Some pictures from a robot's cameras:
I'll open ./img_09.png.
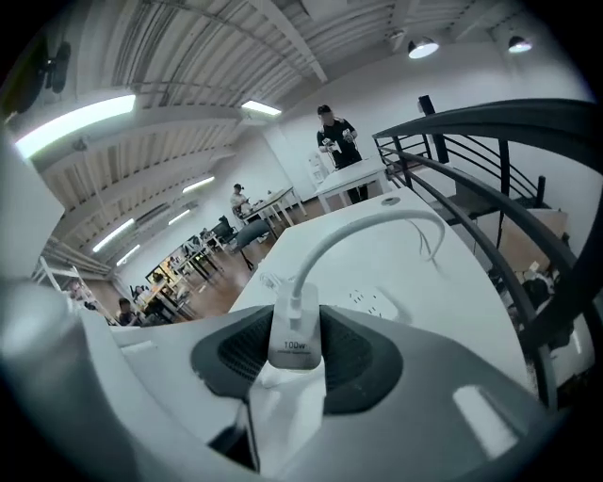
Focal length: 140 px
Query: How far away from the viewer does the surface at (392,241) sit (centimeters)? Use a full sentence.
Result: The camera is separated from the surface at (392,241) by 29.5 centimeters.
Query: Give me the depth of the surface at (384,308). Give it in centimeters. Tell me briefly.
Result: The depth of the surface at (384,308) is 16.9 centimeters.
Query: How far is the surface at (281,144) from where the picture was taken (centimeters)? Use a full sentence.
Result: The camera sees the surface at (281,144) at a depth of 336.9 centimeters.
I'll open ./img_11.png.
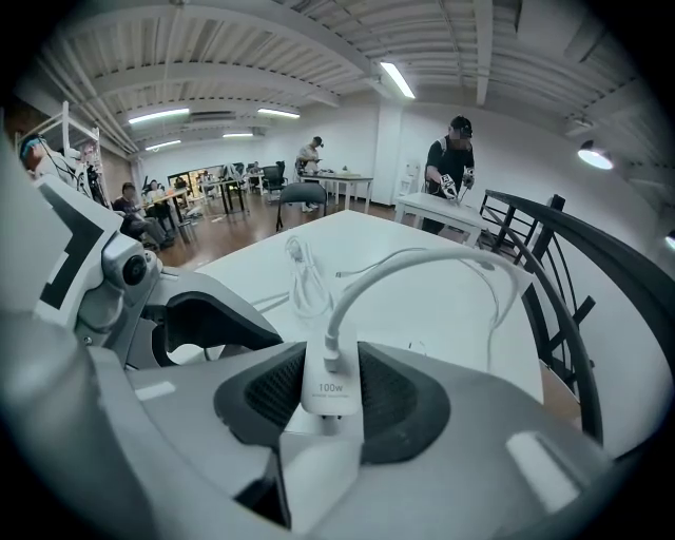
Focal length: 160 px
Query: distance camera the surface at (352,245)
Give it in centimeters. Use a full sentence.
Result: The surface at (352,245) has a depth from the camera of 38.1 centimeters.
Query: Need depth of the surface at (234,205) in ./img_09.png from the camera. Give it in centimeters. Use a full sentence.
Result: The surface at (234,205) in ./img_09.png has a depth from the camera of 323.9 centimeters.
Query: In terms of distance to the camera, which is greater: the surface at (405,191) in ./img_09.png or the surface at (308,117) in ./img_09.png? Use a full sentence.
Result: Comparing the surface at (308,117) in ./img_09.png and the surface at (405,191) in ./img_09.png, the more distant object is the surface at (308,117) in ./img_09.png.
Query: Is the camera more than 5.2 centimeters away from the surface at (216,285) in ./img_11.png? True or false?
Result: True
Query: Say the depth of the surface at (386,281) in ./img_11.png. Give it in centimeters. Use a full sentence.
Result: The surface at (386,281) in ./img_11.png has a depth from the camera of 27.5 centimeters.
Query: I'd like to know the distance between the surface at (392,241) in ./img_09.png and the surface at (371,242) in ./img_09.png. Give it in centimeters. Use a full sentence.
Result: The surface at (392,241) in ./img_09.png and the surface at (371,242) in ./img_09.png sit about 5.2 centimeters from each other.
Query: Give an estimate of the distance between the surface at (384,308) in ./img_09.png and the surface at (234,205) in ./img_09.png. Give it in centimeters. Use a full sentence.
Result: The real-world distance between the surface at (384,308) in ./img_09.png and the surface at (234,205) in ./img_09.png is approximately 362.5 centimeters.
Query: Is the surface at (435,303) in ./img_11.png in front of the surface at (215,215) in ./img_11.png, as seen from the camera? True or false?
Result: True
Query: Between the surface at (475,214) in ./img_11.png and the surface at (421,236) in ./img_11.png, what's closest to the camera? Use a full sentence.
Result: In the comparison between the surface at (475,214) in ./img_11.png and the surface at (421,236) in ./img_11.png, the closer to the camera is the surface at (421,236) in ./img_11.png.
